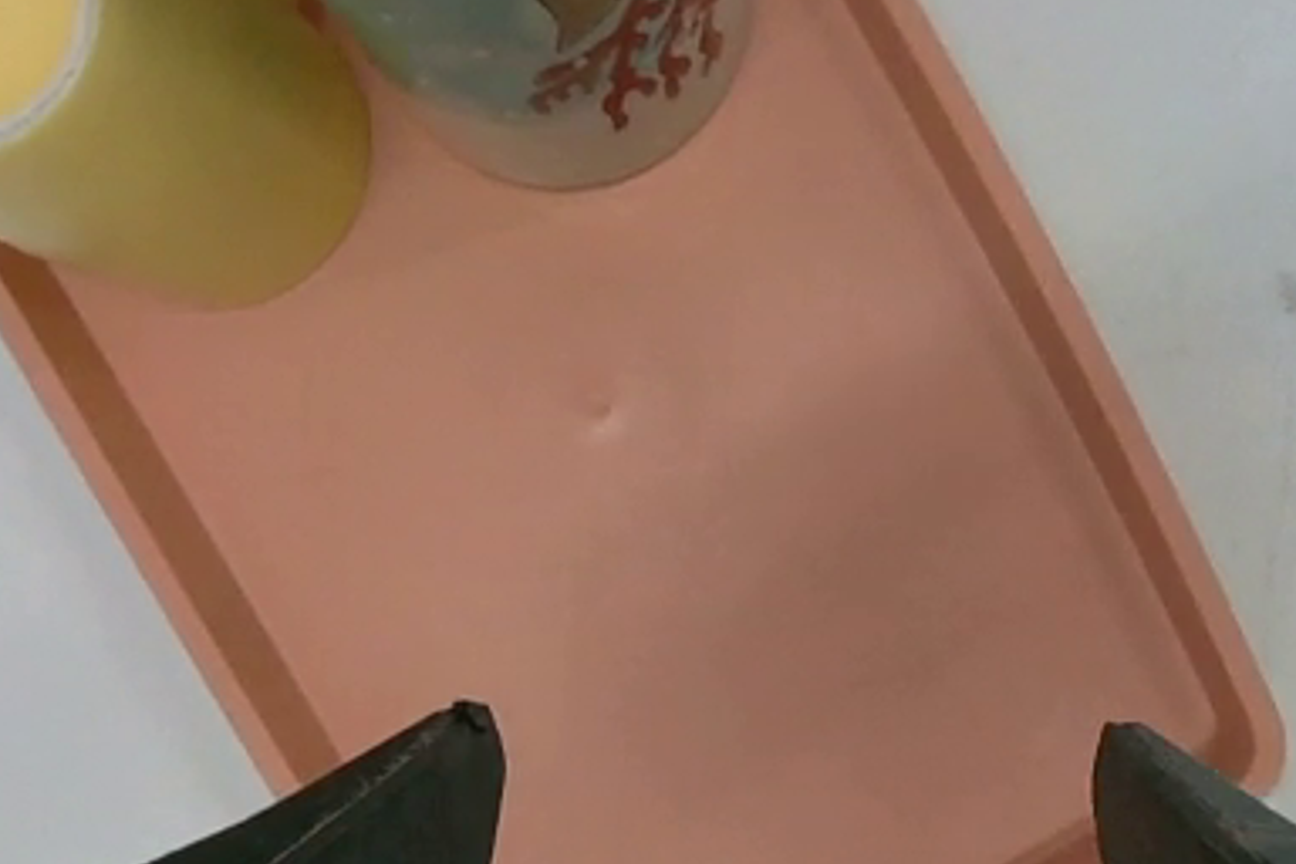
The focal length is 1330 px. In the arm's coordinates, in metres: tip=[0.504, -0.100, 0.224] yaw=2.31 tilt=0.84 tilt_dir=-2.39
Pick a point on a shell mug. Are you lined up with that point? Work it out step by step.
Shell mug: pixel (109, 82)
Going straight down, the gripper lands at: (835, 627)
Gap right in the image ≈ -0.128 m
Gap up in the image ≈ 0.103 m
Image right, in the arm's axes = (cos(yaw), sin(yaw)) = (cos(2.31), sin(2.31)) = (-0.674, 0.739)
Image up, in the arm's axes = (-sin(yaw), cos(yaw)) = (-0.739, -0.674)
Move = gap right × image right + gap up × image up = -0.128 × (-0.674, 0.739) + 0.103 × (-0.739, -0.674) = (0.010, -0.164) m
Target = tip + move = (0.504, -0.100) + (0.010, -0.164) = (0.514, -0.264) m
Distance to move = √(0.010² + (-0.164)²) = 0.164 m
Lined up (within 0.02 m)? 0.164 ≥ 0.02, so no
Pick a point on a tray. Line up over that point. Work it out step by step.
Tray: pixel (740, 464)
Going straight down, the gripper lands at: (835, 627)
Gap right in the image ≈ -0.024 m
Gap up in the image ≈ 0.042 m
Image right, in the arm's axes = (cos(yaw), sin(yaw)) = (cos(2.31), sin(2.31)) = (-0.674, 0.739)
Image up, in the arm's axes = (-sin(yaw), cos(yaw)) = (-0.739, -0.674)
Move = gap right × image right + gap up × image up = -0.024 × (-0.674, 0.739) + 0.042 × (-0.739, -0.674) = (-0.015, -0.046) m
Target = tip + move = (0.504, -0.100) + (-0.015, -0.046) = (0.489, -0.146) m
Distance to move = √((-0.015)² + (-0.046)²) = 0.048 m
Lined up already (within 0.02 m)? 0.048 ≥ 0.02, so no
